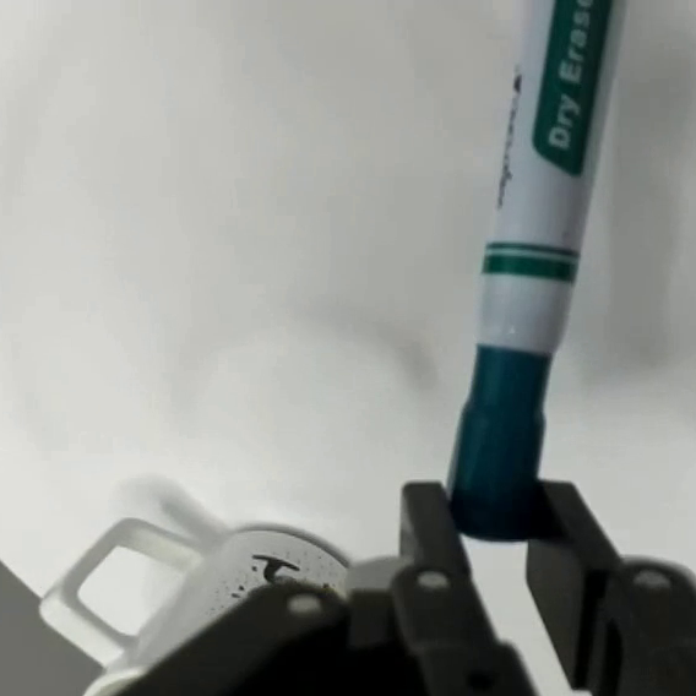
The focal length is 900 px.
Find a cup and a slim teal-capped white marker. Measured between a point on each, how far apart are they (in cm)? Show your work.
Cup: pixel (259, 555), depth ≈ 34.0 cm
Slim teal-capped white marker: pixel (564, 77), depth ≈ 15.1 cm
Offset in the image plane ≈ 12.3 cm
Depth offset = 34.0 - 15.1 = 18.9 cm
Total distance = √(offset in the image plane² + depth offset²) = √(12.3² + 18.9²) = 22.5 cm
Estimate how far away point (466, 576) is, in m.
0.13
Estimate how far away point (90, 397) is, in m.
0.35
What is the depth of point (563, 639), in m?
0.15
